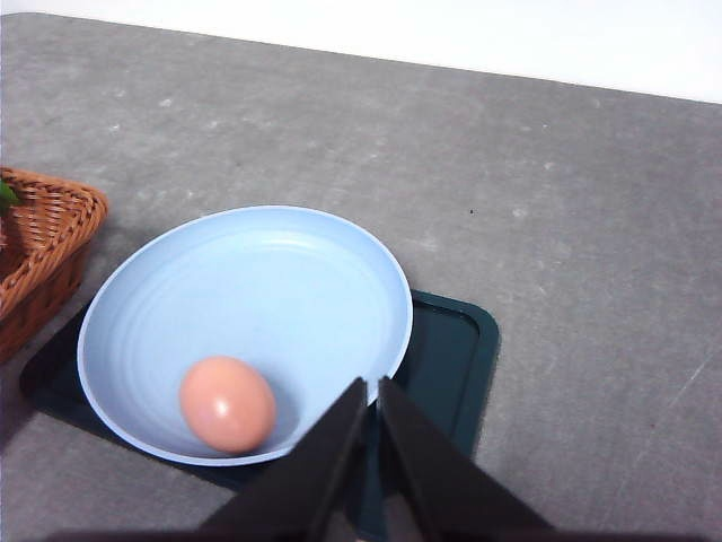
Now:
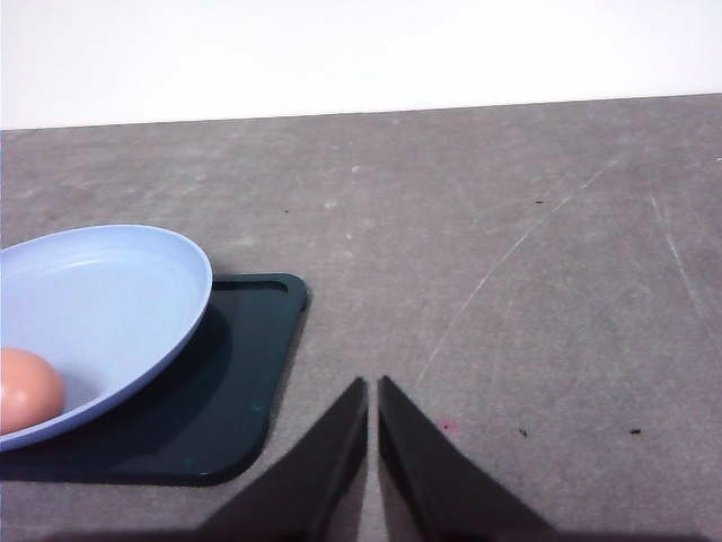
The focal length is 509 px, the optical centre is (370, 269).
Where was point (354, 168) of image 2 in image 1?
[548, 165]
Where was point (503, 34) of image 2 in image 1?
out of view
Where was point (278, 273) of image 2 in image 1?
[468, 303]
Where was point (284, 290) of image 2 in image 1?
[475, 328]
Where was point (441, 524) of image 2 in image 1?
on the gripper
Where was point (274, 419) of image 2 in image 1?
hidden
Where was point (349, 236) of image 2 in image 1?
[541, 264]
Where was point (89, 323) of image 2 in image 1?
[284, 317]
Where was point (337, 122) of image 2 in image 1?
[528, 91]
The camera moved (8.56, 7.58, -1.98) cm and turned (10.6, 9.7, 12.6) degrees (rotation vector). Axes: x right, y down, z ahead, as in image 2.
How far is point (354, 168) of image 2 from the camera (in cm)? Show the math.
Match in image 1: (548, 165)
Lens distortion: small
With the camera's turn undone = (548, 165) rotated by (-10.6, -9.7, -12.6) degrees = (438, 238)
Shift in x = 438 - 354 = 84 px
Pixels from centre = 438 - 370 = 68 px
Depth = (focal length · move right - pixels from centre · move ahead) / shift = (509 · 8.56 - 68 · (-1.98)) / 84 = (4357.04 - (-134.64)) / 84 = 4491.68 / 84 = 53.5 cm
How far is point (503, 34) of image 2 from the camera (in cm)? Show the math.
Match in image 1: out of view, so can't triangulate
Depth ≈ 63.0 cm
